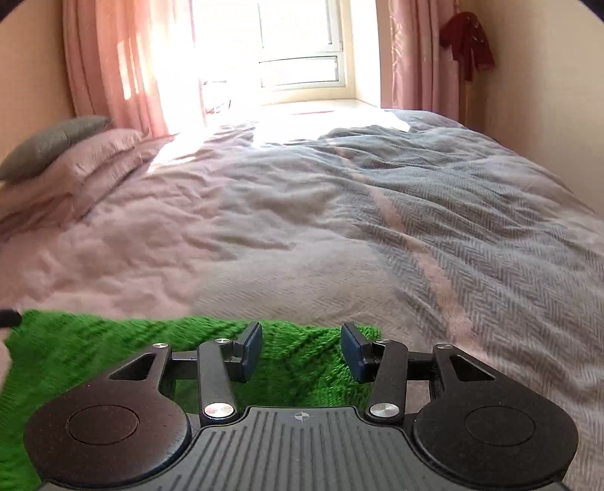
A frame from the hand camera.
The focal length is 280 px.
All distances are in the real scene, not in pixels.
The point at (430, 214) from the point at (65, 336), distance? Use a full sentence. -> The distance separating the point at (430, 214) and the point at (65, 336) is roughly 49.8 centimetres.
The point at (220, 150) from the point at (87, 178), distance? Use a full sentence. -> The distance separating the point at (220, 150) and the point at (87, 178) is roughly 43.0 centimetres.
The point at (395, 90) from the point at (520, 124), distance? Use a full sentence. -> The distance separating the point at (395, 90) and the point at (520, 124) is roughly 84.3 centimetres.
